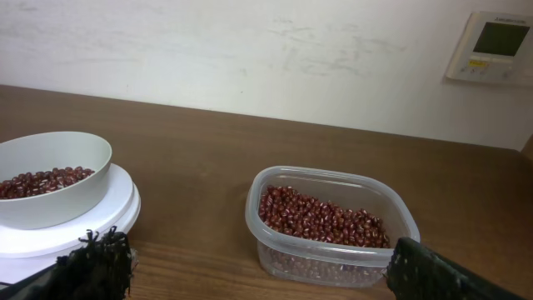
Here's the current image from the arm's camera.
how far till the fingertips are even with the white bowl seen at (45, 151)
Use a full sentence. Counting only the direction the gripper points, the white bowl seen at (45, 151) is ahead of the jaw tips by 20.4 cm.
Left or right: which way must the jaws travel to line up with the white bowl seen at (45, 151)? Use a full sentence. The white bowl seen at (45, 151) is positioned to the gripper's left.
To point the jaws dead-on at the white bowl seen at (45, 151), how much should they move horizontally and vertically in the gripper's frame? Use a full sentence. The sideways and vertical offset from the gripper's axis to the white bowl seen at (45, 151) is 25.2 cm to the left and 5.7 cm down.
